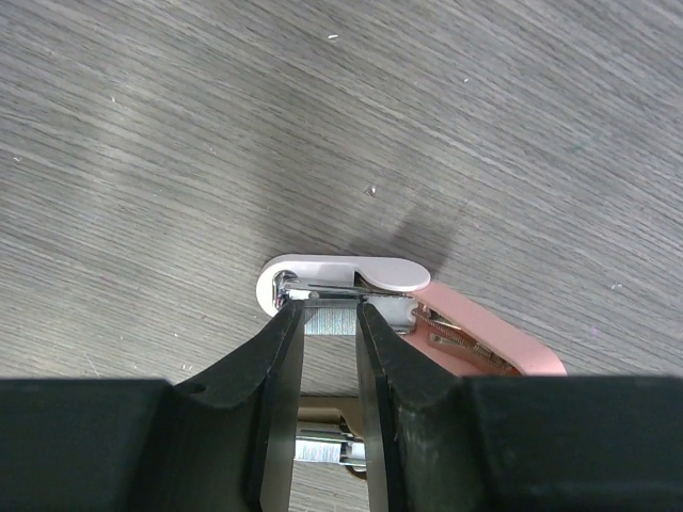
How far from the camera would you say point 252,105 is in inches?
5.72

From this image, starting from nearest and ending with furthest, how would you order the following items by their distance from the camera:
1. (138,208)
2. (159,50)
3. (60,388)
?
(60,388) → (159,50) → (138,208)

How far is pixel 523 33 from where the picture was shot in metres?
0.140

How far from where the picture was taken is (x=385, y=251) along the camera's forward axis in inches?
6.71

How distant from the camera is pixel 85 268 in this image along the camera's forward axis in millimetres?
167

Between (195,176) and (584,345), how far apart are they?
18.7 cm

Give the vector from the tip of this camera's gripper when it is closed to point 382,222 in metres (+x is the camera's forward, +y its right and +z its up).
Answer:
(0.016, 0.021, 0.033)

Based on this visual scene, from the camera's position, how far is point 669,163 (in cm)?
16.1

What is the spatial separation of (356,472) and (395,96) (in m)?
0.162

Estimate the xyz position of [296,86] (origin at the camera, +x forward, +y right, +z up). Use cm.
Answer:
(14.4, -1.4, 6.0)

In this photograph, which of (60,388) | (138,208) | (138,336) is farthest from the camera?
(138,336)

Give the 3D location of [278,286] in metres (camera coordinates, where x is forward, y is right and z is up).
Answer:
(0.166, -0.023, -0.010)

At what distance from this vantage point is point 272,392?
7.8 centimetres

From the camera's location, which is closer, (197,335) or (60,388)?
(60,388)

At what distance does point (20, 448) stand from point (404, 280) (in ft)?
0.459

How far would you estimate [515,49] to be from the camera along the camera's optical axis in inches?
5.59

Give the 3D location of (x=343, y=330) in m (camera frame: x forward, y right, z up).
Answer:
(0.164, 0.003, -0.027)

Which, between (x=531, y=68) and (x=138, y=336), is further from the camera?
(x=138, y=336)

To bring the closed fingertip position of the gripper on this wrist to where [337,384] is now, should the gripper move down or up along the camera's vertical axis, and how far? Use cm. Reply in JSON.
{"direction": "down", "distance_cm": 4.0}

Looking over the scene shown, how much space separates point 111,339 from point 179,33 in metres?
0.127

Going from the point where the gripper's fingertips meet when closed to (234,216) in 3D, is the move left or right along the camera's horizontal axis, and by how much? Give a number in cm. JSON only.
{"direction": "left", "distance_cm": 3.7}

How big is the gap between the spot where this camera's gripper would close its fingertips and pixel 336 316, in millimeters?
13

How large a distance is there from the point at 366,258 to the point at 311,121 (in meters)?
0.056

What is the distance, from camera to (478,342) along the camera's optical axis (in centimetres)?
14.0

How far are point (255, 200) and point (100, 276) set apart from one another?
72 mm

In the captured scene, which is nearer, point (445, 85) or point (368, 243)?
point (445, 85)

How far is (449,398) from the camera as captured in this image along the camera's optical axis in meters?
0.040
